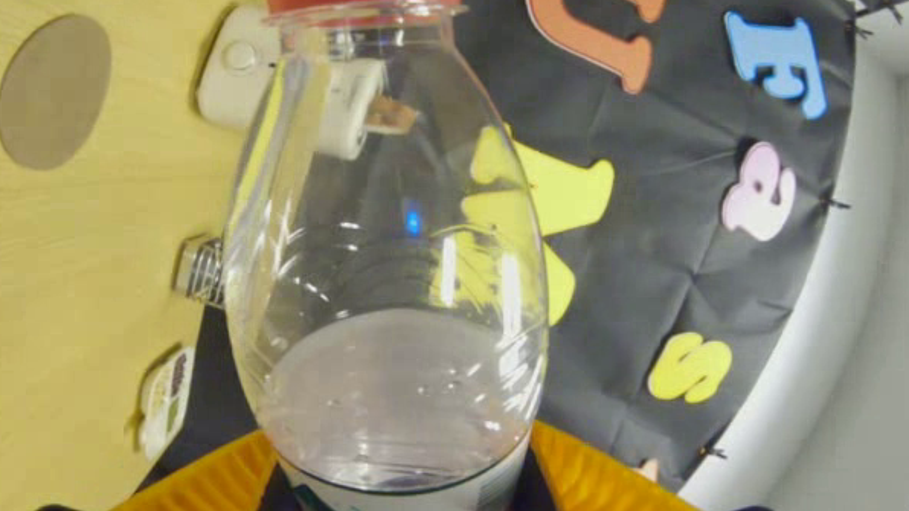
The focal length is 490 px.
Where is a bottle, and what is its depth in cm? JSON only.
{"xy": [382, 237], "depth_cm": 7.9}
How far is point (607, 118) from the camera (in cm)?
72.3
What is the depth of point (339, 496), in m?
0.09
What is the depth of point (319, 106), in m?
0.08
